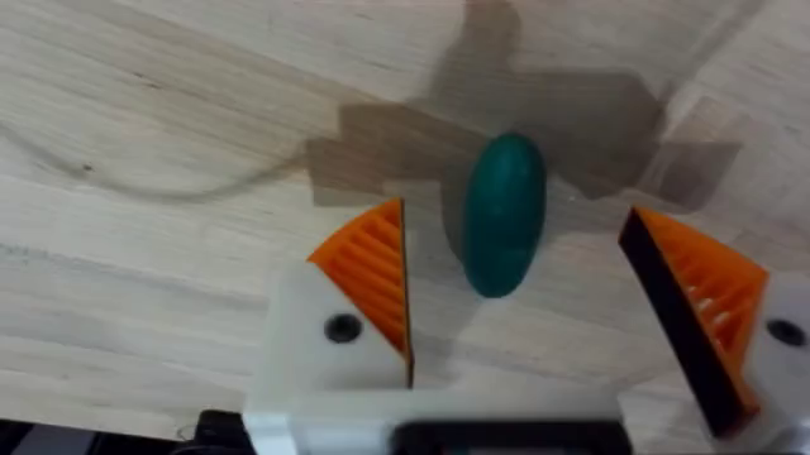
**In the real world, how wide is the vegetable (centimeters)?**
About 3.0cm

